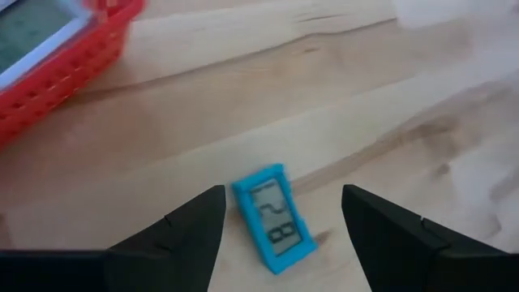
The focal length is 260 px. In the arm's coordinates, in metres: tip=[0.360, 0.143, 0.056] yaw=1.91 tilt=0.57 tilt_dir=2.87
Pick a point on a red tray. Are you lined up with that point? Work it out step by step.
Red tray: pixel (82, 60)
Where the gripper would land: (246, 189)
Gap right in the picture: about -0.087 m
Gap up in the picture: about 0.061 m
Picture right, in the arm's axes = (cos(yaw), sin(yaw)) = (cos(1.91), sin(1.91)) = (-0.333, 0.943)
Picture up, in the arm's axes = (-sin(yaw), cos(yaw)) = (-0.943, -0.333)
Move = gap right * picture right + gap up * picture up = -0.087 * (-0.333, 0.943) + 0.061 * (-0.943, -0.333) = (-0.029, -0.102) m
Goal = tip + move = (0.360, 0.143) + (-0.029, -0.102) = (0.331, 0.041) m
Distance to move = sqrt((-0.029)^2 + (-0.102)^2) = 0.106 m
Lined up (within 0.02 m)? 0.106 >= 0.02, so no
